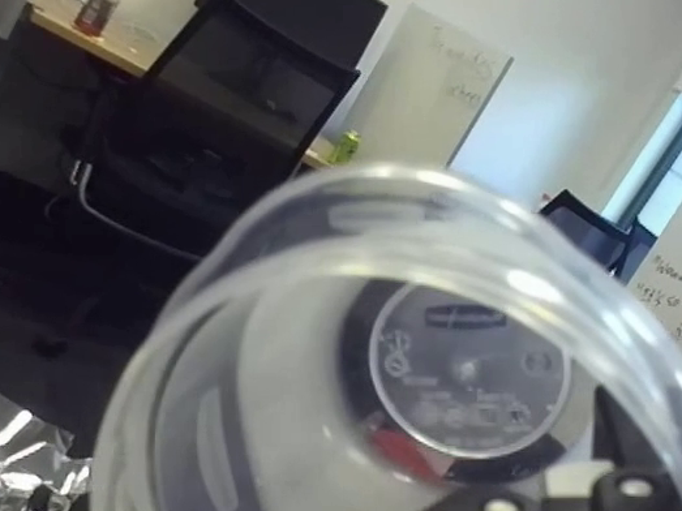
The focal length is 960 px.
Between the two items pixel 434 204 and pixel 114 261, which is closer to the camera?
pixel 434 204

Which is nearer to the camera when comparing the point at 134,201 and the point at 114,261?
the point at 134,201

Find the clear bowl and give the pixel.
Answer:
[267,394]

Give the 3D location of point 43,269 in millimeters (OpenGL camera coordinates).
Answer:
(-944, -52, -3284)

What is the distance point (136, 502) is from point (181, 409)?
0.017 metres

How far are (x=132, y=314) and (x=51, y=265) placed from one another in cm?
31.3

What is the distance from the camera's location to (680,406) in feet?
0.455

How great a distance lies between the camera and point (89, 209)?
2958 mm

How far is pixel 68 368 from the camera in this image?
278.6 cm

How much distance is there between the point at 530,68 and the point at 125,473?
14.666 ft

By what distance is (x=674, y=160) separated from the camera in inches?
192.66

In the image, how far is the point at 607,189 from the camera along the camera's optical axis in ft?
16.095

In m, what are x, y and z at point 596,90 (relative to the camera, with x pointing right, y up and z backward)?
(1.256, 0.816, -4.654)

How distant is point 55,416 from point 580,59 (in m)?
3.053

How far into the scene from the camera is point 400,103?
13.285 ft

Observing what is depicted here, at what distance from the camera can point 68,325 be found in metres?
2.975

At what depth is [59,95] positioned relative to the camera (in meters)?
3.777

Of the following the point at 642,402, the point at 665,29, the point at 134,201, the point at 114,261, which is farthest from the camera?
the point at 665,29
